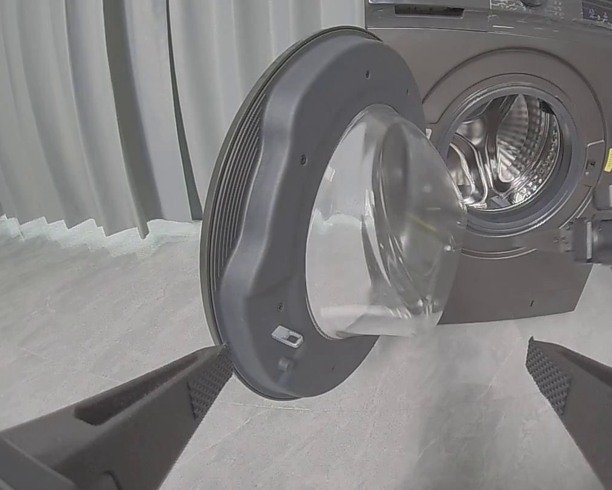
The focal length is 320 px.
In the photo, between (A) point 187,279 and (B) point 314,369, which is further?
(A) point 187,279

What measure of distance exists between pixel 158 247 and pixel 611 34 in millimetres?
1582

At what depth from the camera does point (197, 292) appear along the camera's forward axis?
3.472 feet

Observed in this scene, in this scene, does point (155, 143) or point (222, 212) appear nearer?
point (222, 212)

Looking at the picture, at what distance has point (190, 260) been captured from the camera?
47.62 inches

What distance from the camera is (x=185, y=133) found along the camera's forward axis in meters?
1.17

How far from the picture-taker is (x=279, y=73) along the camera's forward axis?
224mm

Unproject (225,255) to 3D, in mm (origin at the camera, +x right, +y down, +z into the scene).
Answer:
(-60, 8, 236)

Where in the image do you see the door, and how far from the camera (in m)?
(275, 211), 0.231 m

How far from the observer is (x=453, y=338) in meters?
0.77

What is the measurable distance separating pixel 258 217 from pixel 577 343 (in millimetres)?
896

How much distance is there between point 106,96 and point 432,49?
3.648ft

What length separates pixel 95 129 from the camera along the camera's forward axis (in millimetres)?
1061

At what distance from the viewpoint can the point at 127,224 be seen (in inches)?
50.41

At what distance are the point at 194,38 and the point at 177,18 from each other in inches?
3.74

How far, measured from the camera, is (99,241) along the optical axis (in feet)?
4.55

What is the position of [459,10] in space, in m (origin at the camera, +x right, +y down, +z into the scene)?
(0.246, -0.393, 0.394)

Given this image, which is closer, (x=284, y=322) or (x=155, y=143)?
(x=284, y=322)
